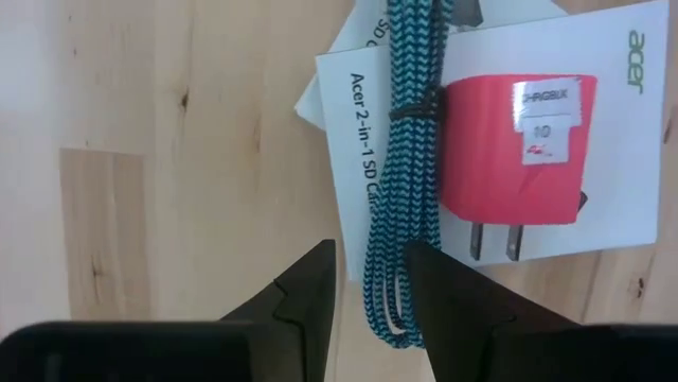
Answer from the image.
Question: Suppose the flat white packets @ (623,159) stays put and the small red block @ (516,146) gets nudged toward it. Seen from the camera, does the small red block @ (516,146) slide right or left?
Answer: right

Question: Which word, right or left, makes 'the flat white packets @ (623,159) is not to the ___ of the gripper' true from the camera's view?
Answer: left

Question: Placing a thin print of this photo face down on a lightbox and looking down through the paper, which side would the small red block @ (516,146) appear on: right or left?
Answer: left

